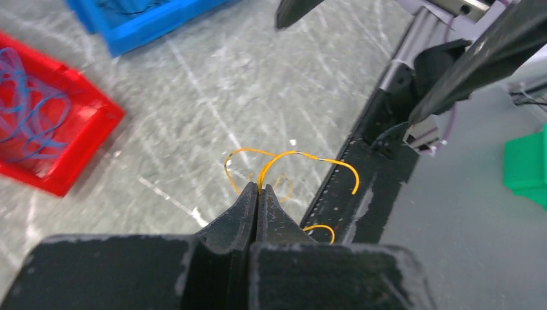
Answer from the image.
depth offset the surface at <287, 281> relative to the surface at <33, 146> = -0.290 m.
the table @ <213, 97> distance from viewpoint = 0.412 m.
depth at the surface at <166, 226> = 0.348 m.
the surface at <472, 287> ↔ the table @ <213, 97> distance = 0.526 m.
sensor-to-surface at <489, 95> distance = 0.607 m.
